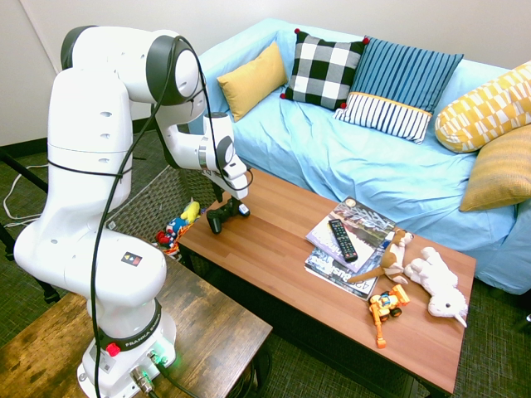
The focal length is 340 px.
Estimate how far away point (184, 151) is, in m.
0.915
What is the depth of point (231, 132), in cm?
99.3
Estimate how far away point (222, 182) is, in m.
1.102
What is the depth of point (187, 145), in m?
0.916
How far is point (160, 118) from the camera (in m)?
0.776
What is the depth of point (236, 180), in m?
1.030
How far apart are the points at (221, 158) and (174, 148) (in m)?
0.125
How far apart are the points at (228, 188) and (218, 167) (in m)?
0.166
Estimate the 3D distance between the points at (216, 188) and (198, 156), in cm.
27.3
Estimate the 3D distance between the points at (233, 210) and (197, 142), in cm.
31.2
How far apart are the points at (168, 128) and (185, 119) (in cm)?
8.8
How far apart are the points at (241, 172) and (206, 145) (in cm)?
16.0
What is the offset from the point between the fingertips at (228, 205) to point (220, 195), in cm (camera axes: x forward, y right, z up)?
0.7, -3.0, 3.5
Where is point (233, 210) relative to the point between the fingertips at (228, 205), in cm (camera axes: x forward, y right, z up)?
-4.2, 2.2, -1.6
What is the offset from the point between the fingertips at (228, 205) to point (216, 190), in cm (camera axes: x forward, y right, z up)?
-1.3, -3.9, 5.2
